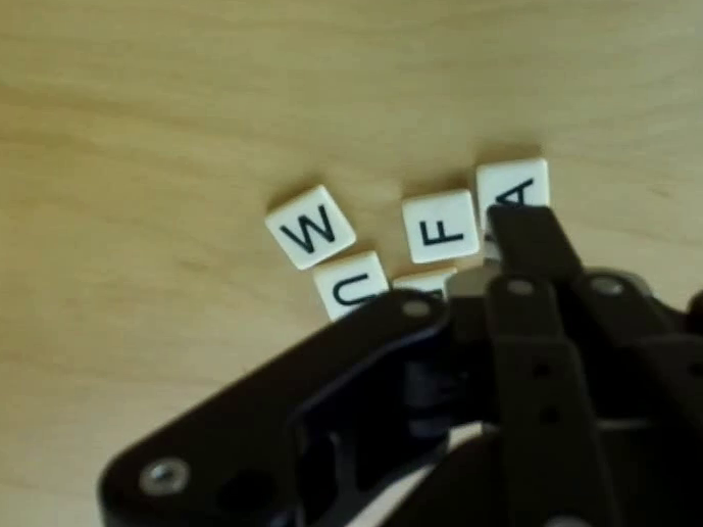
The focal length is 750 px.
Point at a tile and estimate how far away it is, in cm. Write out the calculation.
Pixel: (516, 178)
Edge pixels: (477, 197), (549, 186)
Size in pixels = √((549 - 477)² + (197 - 186)²) = 73 px
True size ≈ 1.9 cm
Depth = focal length · true size / size in pixels = 750 · 1.9 / 73 = 19.5 cm
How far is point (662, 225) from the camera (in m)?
0.207
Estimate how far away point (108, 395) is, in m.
0.225
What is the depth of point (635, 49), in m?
0.187
